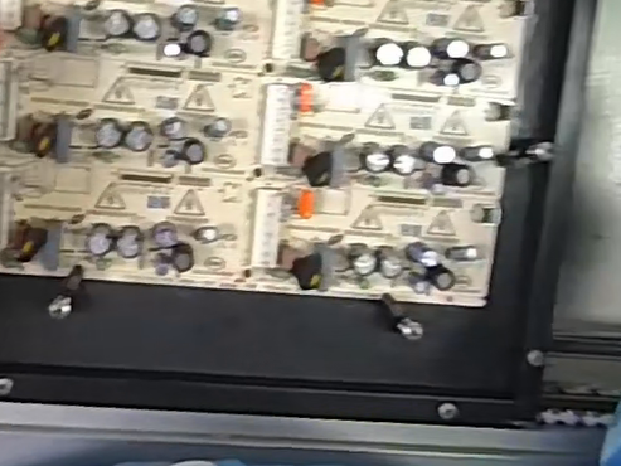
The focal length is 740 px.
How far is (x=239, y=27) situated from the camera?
0.285 meters

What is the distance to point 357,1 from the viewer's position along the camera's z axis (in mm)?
292

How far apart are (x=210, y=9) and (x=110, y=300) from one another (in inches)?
4.88

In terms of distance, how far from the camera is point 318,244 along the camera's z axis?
1.020 feet

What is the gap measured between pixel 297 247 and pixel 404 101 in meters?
0.074

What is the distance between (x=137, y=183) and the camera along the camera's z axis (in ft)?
0.960

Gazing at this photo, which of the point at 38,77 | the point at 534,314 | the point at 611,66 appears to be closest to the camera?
the point at 38,77

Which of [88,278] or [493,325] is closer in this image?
[88,278]

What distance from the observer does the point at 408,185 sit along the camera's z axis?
1.027 ft

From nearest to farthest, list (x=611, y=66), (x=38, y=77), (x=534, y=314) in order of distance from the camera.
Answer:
(x=38, y=77) → (x=534, y=314) → (x=611, y=66)

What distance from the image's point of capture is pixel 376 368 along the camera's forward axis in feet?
1.064

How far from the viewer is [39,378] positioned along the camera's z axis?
0.972ft

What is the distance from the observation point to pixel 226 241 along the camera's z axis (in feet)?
1.000

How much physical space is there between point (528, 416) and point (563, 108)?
131 millimetres

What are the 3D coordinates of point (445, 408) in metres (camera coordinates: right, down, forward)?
(0.055, 0.072, 0.326)

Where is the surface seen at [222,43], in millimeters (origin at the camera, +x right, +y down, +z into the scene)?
(-35, -75, 286)

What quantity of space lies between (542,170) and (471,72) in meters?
0.054

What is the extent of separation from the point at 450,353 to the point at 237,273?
98 mm

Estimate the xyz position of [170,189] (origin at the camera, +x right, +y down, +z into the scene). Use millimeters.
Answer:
(-57, -18, 296)

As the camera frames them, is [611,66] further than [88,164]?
Yes

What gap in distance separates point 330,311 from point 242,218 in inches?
2.16

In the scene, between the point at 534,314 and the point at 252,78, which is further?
the point at 534,314

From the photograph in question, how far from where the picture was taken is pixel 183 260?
29.0cm
